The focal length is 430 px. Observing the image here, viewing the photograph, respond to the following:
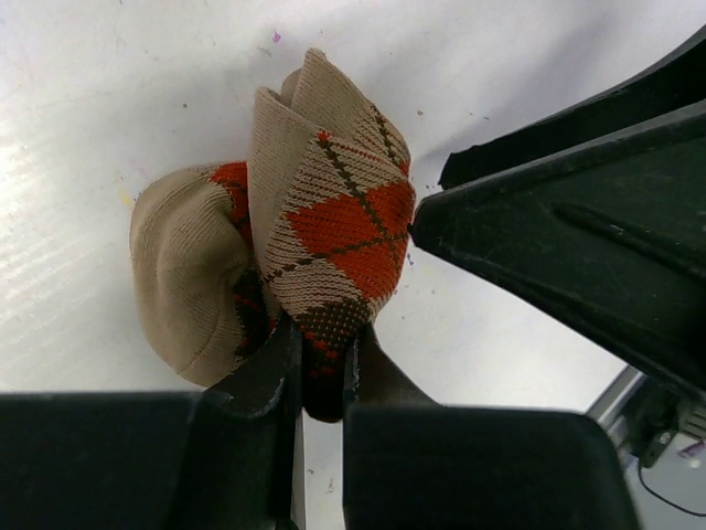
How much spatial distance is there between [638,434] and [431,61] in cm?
31.7

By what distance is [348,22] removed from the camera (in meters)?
0.161

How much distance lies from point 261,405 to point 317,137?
0.233 feet

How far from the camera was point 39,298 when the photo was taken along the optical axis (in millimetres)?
128

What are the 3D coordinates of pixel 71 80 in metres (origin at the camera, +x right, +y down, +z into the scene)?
(-0.080, -0.054, 0.122)

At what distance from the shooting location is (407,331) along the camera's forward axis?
0.663 feet

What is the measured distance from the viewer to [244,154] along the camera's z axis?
0.151m

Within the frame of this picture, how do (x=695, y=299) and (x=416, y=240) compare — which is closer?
(x=695, y=299)

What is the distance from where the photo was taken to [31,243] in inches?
4.90

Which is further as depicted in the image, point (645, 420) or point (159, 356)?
point (645, 420)

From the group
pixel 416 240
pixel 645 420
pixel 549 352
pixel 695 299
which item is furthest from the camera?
pixel 645 420

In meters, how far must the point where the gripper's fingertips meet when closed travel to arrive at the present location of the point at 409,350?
0.069

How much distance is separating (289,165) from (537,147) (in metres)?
0.090

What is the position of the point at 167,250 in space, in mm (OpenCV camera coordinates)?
(-51, -5, 119)

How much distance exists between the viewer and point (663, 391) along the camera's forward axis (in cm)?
33.2

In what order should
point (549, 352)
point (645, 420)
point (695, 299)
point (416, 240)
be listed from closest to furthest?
point (695, 299)
point (416, 240)
point (549, 352)
point (645, 420)

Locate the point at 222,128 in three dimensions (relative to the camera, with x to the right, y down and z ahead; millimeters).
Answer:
(-44, -47, 145)

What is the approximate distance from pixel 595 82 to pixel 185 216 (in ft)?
0.776

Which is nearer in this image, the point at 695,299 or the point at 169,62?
the point at 695,299

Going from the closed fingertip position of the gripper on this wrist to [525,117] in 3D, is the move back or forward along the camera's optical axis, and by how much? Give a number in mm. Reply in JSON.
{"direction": "forward", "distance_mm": 68}

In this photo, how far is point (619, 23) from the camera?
242 mm

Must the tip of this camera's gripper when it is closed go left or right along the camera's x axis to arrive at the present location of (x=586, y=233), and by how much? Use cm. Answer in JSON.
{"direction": "right", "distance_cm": 5.8}

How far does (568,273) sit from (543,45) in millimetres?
168

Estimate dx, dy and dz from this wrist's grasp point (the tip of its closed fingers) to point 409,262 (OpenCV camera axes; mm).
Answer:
(32, -20, 46)

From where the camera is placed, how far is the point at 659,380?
94 millimetres

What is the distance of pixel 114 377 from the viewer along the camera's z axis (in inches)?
5.59
